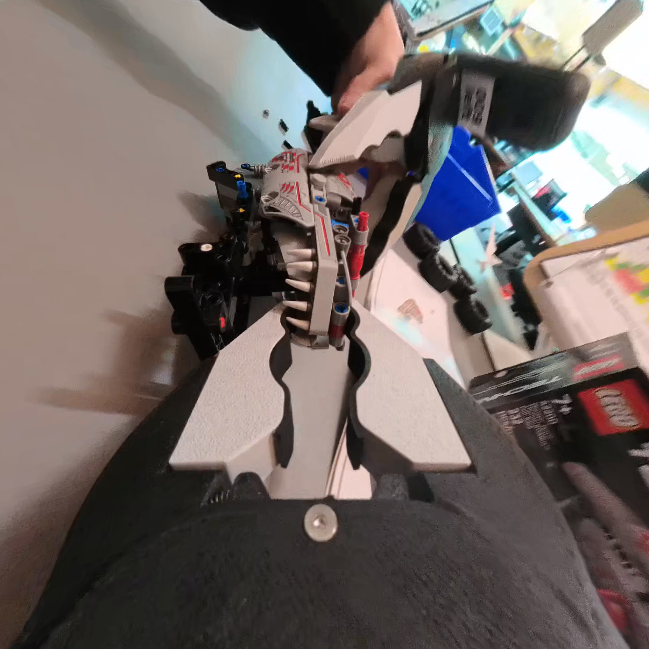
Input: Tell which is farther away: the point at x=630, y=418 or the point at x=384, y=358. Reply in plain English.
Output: Comparing how far the point at x=630, y=418 and the point at x=384, y=358 are from the camera, the farther is the point at x=630, y=418.
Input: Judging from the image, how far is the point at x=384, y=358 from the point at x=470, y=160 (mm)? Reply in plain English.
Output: The actual distance between the point at x=384, y=358 and the point at x=470, y=160 is close to 654 millimetres.
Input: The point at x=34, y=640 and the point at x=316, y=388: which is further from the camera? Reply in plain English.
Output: Between the point at x=34, y=640 and the point at x=316, y=388, the one lying at greater depth is the point at x=316, y=388.
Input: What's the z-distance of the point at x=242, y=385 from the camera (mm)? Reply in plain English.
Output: The point at x=242, y=385 sits 82 millimetres from the camera.
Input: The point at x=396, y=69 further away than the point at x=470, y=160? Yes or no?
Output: no
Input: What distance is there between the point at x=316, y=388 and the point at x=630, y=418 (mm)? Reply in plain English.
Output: The distance from the point at x=316, y=388 to the point at x=630, y=418 is 199 millimetres.
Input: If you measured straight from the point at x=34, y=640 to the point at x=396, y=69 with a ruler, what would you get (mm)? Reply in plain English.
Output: The 3D distance between the point at x=34, y=640 and the point at x=396, y=69 comes to 253 millimetres.
